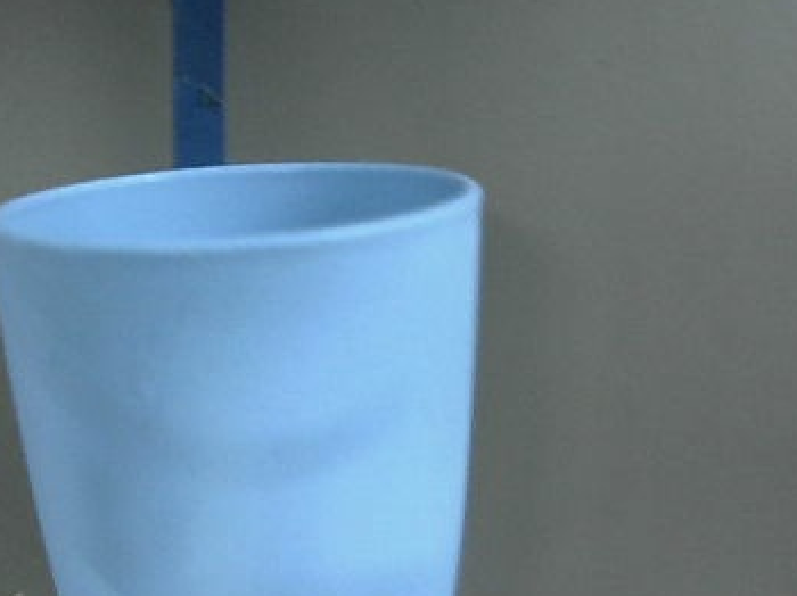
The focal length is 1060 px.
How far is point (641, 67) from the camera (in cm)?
22.0
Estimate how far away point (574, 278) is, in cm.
22.5
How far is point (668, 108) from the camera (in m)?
0.22
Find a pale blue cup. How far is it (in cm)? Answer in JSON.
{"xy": [240, 342], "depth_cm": 15.6}
